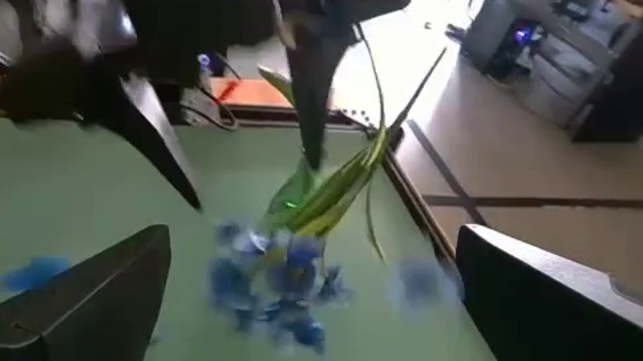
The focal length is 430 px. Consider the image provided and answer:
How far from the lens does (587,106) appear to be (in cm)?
302.2

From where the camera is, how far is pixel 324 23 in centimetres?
20.1

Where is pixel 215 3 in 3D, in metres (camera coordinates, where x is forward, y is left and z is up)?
(0.169, 0.043, 0.072)

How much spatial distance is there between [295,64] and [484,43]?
3702 millimetres

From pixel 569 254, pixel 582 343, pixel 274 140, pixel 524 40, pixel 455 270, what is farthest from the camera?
pixel 524 40

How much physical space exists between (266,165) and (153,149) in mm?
478

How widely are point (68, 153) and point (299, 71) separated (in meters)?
0.508

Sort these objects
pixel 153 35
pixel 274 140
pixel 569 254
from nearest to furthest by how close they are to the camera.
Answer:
pixel 153 35
pixel 274 140
pixel 569 254

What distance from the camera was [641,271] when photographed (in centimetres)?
218.1

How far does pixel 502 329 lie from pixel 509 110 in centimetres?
337.0

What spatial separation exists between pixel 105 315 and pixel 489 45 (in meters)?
3.818

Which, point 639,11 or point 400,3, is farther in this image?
point 639,11

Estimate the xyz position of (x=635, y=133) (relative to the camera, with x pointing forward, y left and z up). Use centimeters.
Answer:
(320.5, -220.9, 33.5)

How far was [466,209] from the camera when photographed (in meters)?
2.174

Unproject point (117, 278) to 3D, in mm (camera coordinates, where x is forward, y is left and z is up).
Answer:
(73, 36, -17)

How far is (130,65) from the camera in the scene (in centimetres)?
19.1

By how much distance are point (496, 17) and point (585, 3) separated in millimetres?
572

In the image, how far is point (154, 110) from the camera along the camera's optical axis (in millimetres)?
213

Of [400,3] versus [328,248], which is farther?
[328,248]

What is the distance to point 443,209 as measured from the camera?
6.950ft

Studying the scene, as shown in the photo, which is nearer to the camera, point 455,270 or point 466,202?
point 455,270

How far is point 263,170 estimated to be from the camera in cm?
67.2

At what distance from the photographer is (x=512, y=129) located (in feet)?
9.705
